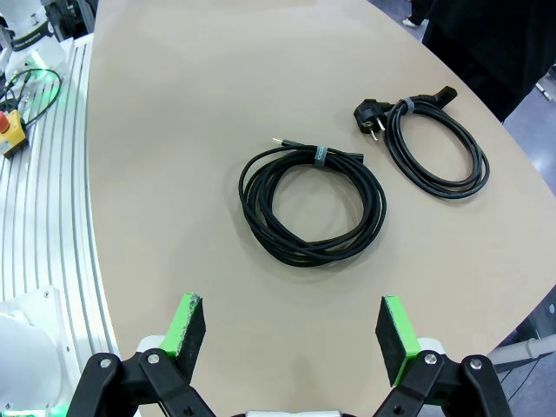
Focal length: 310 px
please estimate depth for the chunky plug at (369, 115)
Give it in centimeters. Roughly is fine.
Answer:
That's 36 centimeters.
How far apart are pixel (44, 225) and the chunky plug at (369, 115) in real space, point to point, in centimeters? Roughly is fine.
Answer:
Best guess: 56 centimeters.
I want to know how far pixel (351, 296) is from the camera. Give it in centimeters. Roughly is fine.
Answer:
28 centimeters from the camera.
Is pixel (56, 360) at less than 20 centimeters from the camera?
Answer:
No
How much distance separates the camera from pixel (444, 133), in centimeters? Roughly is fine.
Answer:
38 centimeters.
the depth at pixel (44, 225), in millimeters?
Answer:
I'd say 451 millimeters.
